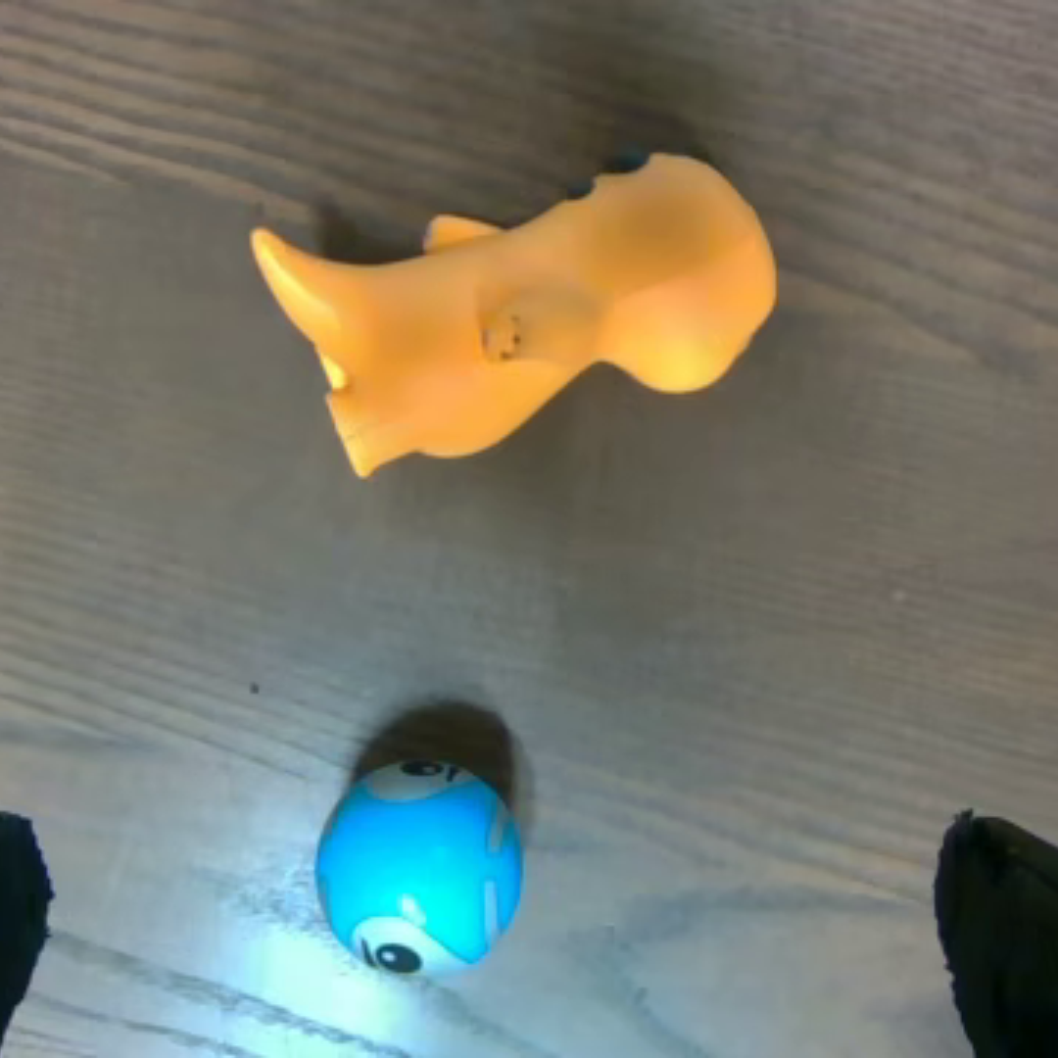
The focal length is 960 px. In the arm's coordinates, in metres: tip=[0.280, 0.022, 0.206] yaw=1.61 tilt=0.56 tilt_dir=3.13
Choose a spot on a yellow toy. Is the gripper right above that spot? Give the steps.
Yellow toy: pixel (627, 280)
Where the gripper would land: (454, 700)
Offset right in the image ≈ 0.045 m
Offset up in the image ≈ 0.118 m
Image right, in the arm's axes = (cos(yaw), sin(yaw)) = (cos(1.61), sin(1.61)) = (-0.039, 0.999)
Image up, in the arm's axes = (-sin(yaw), cos(yaw)) = (-0.999, -0.039)
Move = offset right × image right + offset up × image up = 0.045 × (-0.039, 0.999) + 0.118 × (-0.999, -0.039) = (-0.120, 0.040) m
Target = tip + move = (0.280, 0.022) + (-0.120, 0.040) = (0.160, 0.062) m
Length of the move = √((-0.120)² + 0.040²) = 0.126 m
Lined up (within 0.02 m)? 0.126 ≥ 0.02, so no
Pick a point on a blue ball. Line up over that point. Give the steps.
Blue ball: pixel (418, 853)
Where the gripper would land: (454, 700)
Offset right in the image ≈ -0.009 m
Offset up in the image ≈ -0.037 m
Image right, in the arm's axes = (cos(yaw), sin(yaw)) = (cos(1.61), sin(1.61)) = (-0.039, 0.999)
Image up, in the arm's axes = (-sin(yaw), cos(yaw)) = (-0.999, -0.039)
Move = offset right × image right + offset up × image up = -0.009 × (-0.039, 0.999) + (-0.037) × (-0.999, -0.039) = (0.037, -0.008) m
Target = tip + move = (0.280, 0.022) + (0.037, -0.008) = (0.317, 0.014) m
Length of the move = √(0.037² + (-0.008)²) = 0.038 m
Lined up before the move (within 0.02 m)? 0.038 ≥ 0.02, so no
